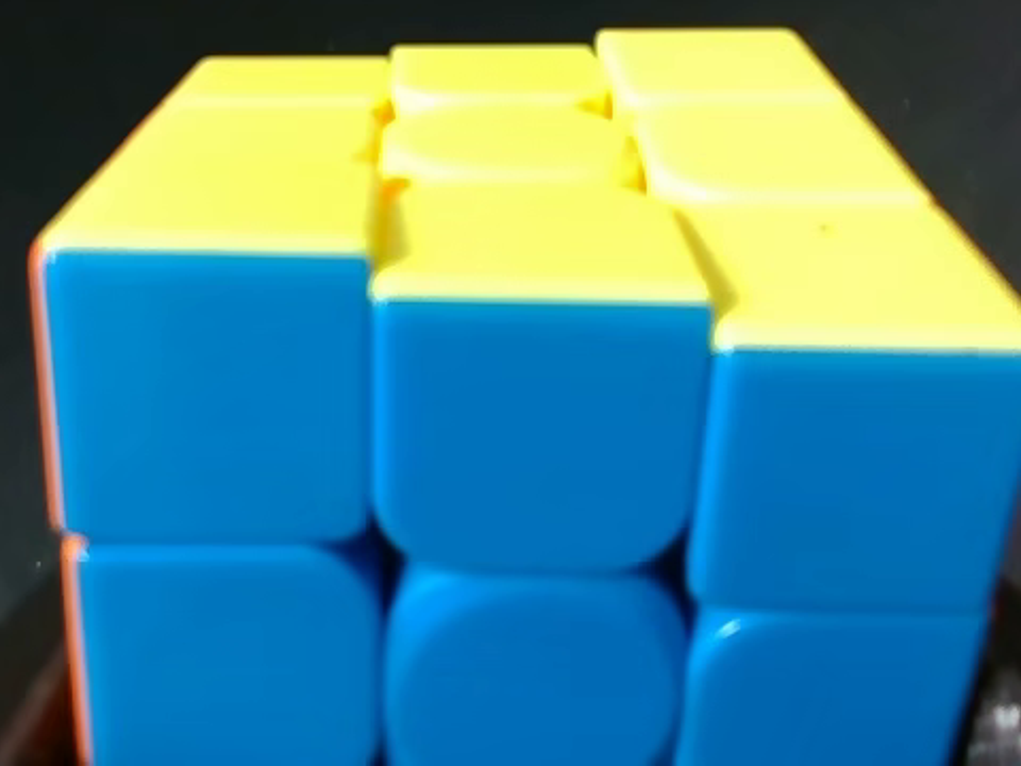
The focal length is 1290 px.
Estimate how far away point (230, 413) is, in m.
0.072
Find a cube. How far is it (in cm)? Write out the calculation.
Position in the image: (541, 309)
Endpoints: (375, 377), (705, 377)
Apparent size = 705 − 375 = 330 px
True size ≈ 1.8 cm
Depth = focal length × true size / apparent size = 1290 × 1.8 / 330 = 7.0 cm
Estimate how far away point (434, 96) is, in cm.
10.3
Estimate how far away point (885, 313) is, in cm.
6.9
